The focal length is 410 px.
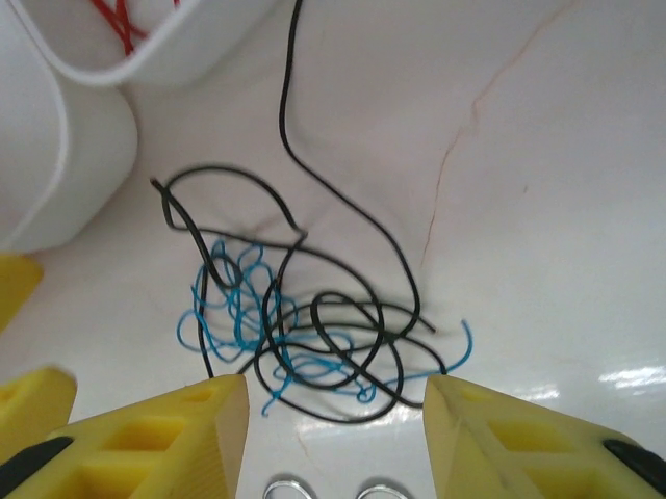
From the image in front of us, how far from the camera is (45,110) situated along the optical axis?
30.2cm

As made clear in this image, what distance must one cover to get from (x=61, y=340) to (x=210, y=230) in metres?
0.18

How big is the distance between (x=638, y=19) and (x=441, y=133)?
0.09 m

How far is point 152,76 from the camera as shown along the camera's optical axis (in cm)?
21.3

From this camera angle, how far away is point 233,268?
0.27 m

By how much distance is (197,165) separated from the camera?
0.869 ft

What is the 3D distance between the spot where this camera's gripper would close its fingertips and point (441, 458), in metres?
0.03

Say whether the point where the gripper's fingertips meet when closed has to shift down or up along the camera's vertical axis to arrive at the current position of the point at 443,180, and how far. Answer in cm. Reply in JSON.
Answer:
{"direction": "up", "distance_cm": 7.0}

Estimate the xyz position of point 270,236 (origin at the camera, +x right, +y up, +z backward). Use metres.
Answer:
(-0.038, 0.008, -0.254)

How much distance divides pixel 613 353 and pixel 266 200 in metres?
0.20

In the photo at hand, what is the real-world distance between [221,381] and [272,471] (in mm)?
232

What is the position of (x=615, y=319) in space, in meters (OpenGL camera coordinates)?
(0.137, -0.034, -0.195)

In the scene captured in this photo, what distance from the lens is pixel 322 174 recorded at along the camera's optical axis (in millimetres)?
236

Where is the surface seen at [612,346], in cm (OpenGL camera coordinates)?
(13.7, -4.7, -19.7)

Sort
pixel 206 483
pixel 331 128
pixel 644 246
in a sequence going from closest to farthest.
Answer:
pixel 206 483
pixel 644 246
pixel 331 128

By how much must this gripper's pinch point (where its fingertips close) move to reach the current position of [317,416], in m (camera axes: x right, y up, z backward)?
(-0.010, -0.072, -0.165)

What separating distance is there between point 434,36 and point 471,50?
0.066 feet

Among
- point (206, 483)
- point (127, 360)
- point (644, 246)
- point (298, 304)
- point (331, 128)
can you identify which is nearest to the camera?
point (206, 483)

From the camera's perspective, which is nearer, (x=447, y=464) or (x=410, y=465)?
(x=447, y=464)

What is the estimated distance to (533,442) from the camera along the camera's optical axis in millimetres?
72

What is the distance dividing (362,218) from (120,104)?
170 millimetres

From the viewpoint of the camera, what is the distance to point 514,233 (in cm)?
20.6

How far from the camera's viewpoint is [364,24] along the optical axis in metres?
0.22

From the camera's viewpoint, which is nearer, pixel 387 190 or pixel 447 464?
pixel 447 464

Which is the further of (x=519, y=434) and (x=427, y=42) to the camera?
(x=427, y=42)

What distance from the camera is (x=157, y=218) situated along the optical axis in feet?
0.93

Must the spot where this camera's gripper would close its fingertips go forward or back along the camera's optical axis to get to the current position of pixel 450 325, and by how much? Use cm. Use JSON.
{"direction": "forward", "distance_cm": 12.9}
